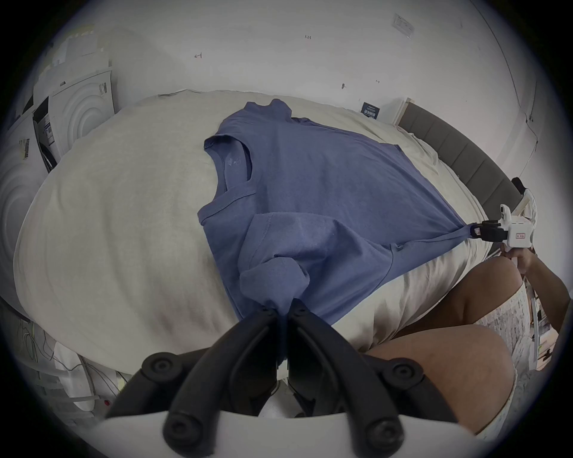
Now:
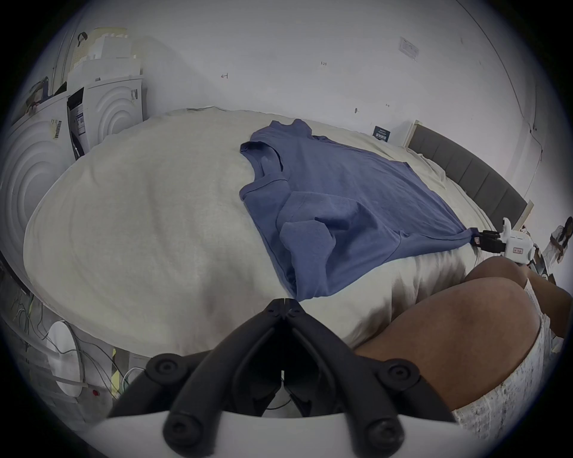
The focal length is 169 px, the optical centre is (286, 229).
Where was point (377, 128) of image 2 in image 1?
[365, 104]
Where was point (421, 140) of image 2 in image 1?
[413, 118]
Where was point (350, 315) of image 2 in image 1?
hidden
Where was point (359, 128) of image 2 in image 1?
[346, 105]
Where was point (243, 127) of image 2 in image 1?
[213, 113]
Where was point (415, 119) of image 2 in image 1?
[407, 97]
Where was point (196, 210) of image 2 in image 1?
[151, 244]
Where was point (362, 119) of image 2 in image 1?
[349, 95]
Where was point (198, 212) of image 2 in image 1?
[153, 246]
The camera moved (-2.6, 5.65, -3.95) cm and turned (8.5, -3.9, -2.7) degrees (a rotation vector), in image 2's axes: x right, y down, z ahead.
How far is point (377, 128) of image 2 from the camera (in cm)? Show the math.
In image 1: (365, 104)
Lens distortion: too large to triangulate
Depth by eye ≈ 112.7 cm
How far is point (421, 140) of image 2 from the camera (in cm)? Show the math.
In image 1: (413, 118)
Lens distortion: too large to triangulate
Depth by eye ≈ 97.0 cm
